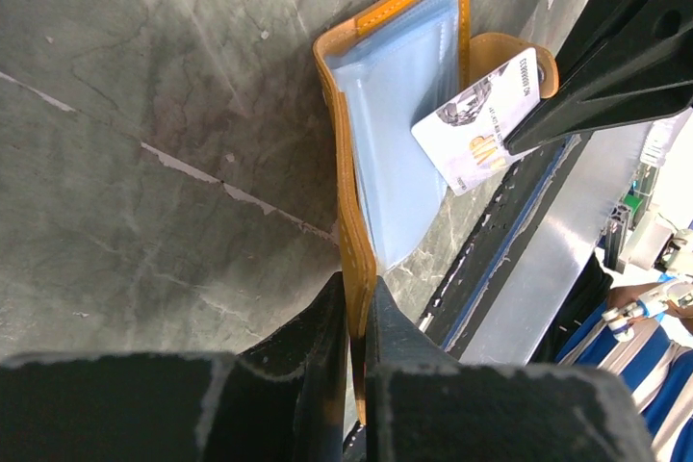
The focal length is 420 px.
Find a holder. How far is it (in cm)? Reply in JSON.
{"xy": [388, 144], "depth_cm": 16.1}
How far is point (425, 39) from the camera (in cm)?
15.1
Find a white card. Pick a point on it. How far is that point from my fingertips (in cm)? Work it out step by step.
Where the fingertips would meet: at (360, 282), depth ≈ 14.9 cm
White card: at (472, 124), depth ≈ 18.0 cm
Ahead = object depth - fingertip depth = 18.0 - 14.9 = 3.1 cm
Right of the fingertips ≈ 4.7 cm
Down from the fingertips ≈ -6.5 cm
Straight-line distance = √(ahead² + right² + down²) = √(3.1² + 4.7² + (-6.5)²) = 8.6 cm
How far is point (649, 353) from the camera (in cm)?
98.7
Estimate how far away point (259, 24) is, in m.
0.113
